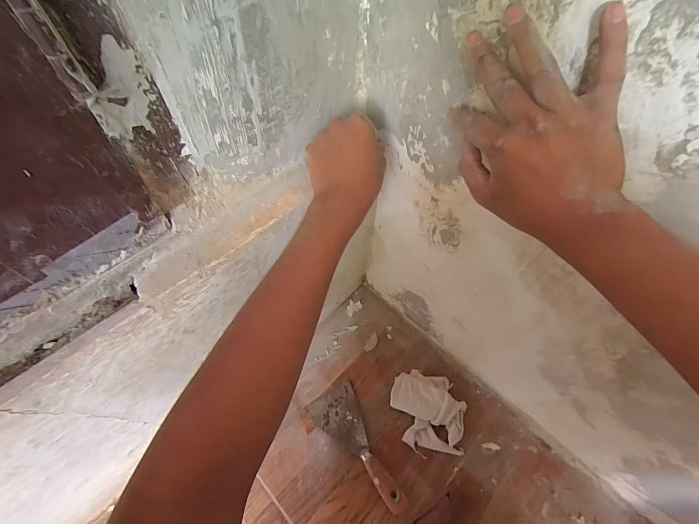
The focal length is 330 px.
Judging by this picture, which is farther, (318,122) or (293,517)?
(293,517)

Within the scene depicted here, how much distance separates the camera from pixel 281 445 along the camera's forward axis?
0.524 m

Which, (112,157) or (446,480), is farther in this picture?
(446,480)

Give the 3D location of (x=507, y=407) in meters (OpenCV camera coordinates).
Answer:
(0.266, 0.245, 0.552)

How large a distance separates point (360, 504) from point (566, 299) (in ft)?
1.321

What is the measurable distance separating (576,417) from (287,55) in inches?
21.96

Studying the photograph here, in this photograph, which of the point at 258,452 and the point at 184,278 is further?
the point at 184,278

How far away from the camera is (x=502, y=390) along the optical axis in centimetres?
55.0

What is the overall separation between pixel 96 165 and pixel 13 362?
0.180 m

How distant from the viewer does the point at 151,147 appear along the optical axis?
0.249 metres

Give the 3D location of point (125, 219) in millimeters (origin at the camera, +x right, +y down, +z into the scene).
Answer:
(-180, -34, 264)

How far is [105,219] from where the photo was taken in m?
0.253

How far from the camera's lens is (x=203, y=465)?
196 mm

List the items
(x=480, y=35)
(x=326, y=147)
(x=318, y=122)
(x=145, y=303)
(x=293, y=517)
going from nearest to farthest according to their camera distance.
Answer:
1. (x=480, y=35)
2. (x=145, y=303)
3. (x=326, y=147)
4. (x=318, y=122)
5. (x=293, y=517)

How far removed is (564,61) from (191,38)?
0.840 ft

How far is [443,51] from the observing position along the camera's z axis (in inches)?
11.06

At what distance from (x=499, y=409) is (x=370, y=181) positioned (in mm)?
462

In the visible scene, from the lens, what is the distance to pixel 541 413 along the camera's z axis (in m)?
0.507

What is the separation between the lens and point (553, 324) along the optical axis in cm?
37.5

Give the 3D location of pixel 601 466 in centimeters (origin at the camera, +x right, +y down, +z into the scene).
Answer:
(36.2, 29.4, 47.3)

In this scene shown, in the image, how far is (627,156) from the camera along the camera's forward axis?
0.231 m

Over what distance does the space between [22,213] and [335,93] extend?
284mm

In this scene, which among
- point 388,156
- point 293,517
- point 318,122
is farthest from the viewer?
point 293,517
